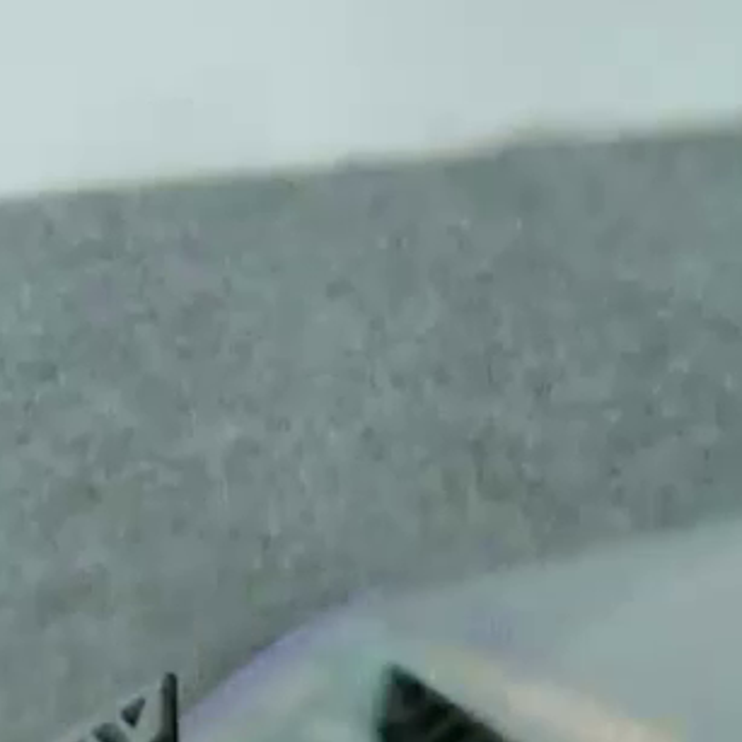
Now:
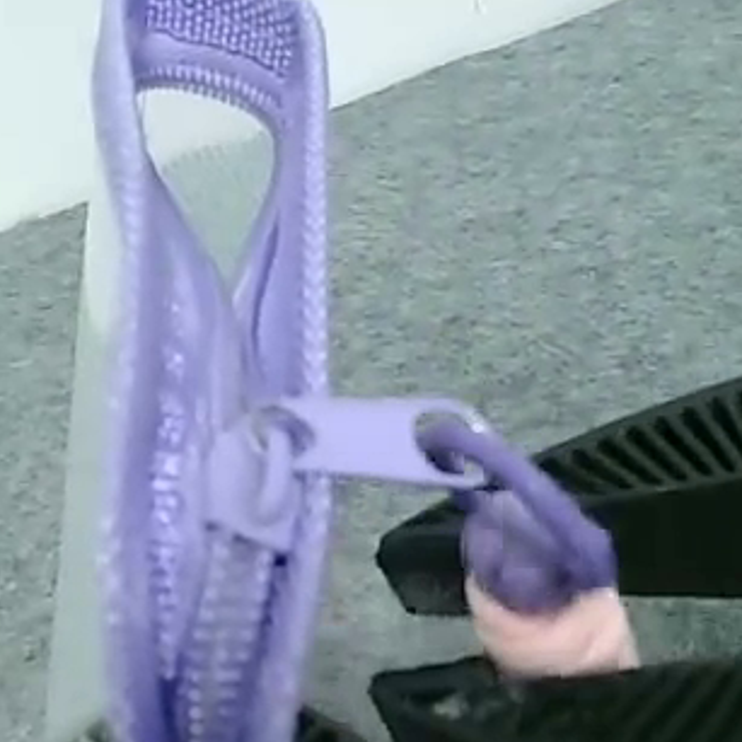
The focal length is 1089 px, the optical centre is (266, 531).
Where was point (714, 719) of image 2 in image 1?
on the gripper
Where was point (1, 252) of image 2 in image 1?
[321, 181]
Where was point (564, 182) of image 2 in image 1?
out of view
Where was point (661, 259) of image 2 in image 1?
out of view
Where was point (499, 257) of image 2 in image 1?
out of view
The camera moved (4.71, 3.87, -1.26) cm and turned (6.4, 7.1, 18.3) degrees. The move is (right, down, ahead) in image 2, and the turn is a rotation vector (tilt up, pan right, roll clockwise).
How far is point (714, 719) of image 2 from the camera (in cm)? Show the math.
Match in image 1: it moves with the camera, so can't triangulate
Depth ~ 11.2 cm
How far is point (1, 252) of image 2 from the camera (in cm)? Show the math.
Match in image 1: (321, 181)
Lens distortion: small
With the camera's turn undone = (321, 181) rotated by (-6.4, -7.1, -18.3) degrees = (97, 329)
Parallax in x = 97 - 1 = 96 px
Pixels from centre = 97 - 266 = -169 px
Depth = (focal length * move right - pixels from centre * move ahead) / parallax = (1089 * 4.71 - (-169) * (-1.26)) / 96 = (5129.19 - 212.94) / 96 = 4916.25 / 96 = 51.2 cm
